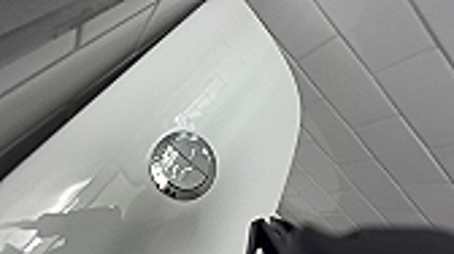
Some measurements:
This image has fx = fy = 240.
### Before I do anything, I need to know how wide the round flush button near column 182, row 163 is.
Close to 5.9 centimeters.

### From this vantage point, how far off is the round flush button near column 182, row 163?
I'd say 21.1 centimeters.

